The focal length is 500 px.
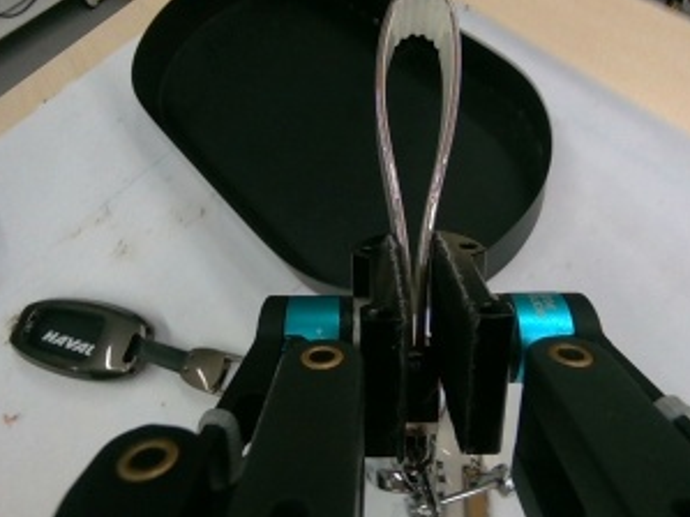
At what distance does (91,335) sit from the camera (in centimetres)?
26.9

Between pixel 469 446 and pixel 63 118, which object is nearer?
pixel 469 446

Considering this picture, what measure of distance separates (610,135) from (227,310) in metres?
0.22

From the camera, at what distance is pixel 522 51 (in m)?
0.29

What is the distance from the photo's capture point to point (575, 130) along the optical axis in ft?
0.84

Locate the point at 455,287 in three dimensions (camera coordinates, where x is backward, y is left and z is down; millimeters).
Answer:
(-86, -19, 5)

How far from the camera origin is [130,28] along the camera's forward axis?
1.445 feet

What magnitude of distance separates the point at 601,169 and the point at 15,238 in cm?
35.9

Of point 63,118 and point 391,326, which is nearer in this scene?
point 391,326

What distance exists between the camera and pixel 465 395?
82 mm

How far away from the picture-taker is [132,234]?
309 millimetres

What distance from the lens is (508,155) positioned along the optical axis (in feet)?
0.84

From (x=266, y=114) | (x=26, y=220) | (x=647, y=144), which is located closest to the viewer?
(x=647, y=144)

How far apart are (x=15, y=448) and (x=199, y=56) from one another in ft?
0.90

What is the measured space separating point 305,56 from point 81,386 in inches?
9.46

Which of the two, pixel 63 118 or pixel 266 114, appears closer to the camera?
pixel 266 114

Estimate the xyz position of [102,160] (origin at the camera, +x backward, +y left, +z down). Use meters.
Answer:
(-0.348, 0.166, -0.067)

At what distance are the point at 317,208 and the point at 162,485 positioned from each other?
0.23 meters

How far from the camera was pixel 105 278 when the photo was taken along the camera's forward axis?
0.983 ft

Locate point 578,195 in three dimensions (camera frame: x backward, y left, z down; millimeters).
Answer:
(-241, -114, -31)

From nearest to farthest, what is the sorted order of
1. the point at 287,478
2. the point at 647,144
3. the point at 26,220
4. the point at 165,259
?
the point at 287,478 → the point at 647,144 → the point at 165,259 → the point at 26,220

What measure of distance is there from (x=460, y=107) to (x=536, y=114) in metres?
0.05

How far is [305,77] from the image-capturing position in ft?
1.06
